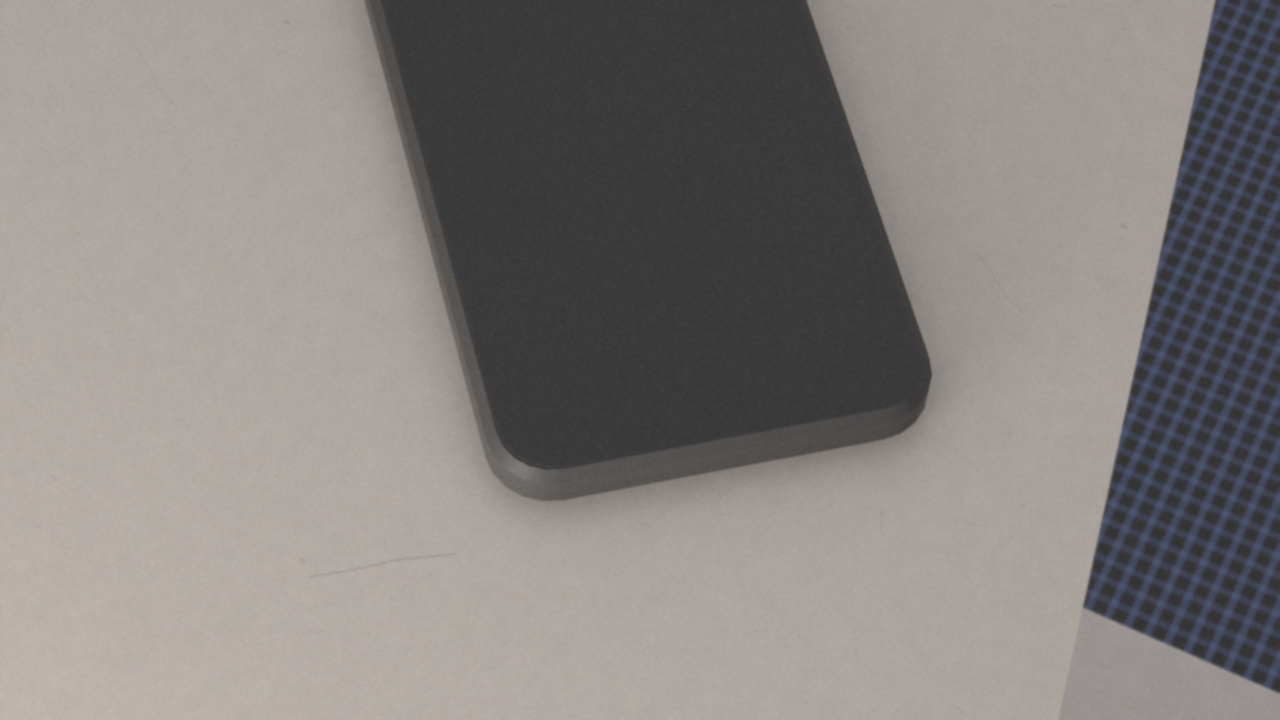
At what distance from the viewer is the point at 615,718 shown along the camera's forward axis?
51.8cm

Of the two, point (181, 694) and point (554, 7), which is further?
point (554, 7)

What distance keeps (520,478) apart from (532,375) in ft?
0.055

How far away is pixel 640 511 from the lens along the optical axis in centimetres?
53.6

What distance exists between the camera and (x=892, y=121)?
577 millimetres

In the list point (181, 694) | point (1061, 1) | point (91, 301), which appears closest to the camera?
point (181, 694)

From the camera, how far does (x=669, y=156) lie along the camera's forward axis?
561 millimetres

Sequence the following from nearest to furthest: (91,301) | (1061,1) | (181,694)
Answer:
1. (181,694)
2. (91,301)
3. (1061,1)

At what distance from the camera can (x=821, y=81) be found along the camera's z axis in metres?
0.570

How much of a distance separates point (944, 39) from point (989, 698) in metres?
0.119

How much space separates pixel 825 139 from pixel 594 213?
0.039m

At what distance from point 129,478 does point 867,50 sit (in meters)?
0.139

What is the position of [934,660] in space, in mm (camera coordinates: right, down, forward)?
(43, 43, 526)

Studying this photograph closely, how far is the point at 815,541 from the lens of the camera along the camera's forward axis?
21.07 inches

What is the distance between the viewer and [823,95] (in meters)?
0.569

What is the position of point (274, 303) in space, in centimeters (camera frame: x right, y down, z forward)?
(-5.5, -0.9, 55.2)

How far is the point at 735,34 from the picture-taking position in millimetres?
574

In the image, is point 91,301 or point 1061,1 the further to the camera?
point 1061,1

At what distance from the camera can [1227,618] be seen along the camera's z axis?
85.00 inches

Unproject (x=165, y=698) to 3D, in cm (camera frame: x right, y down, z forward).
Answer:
(-6.7, 4.8, 51.5)

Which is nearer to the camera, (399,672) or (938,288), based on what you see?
(399,672)

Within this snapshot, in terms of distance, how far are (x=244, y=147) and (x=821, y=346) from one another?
0.097 metres

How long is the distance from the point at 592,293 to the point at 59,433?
0.082 meters
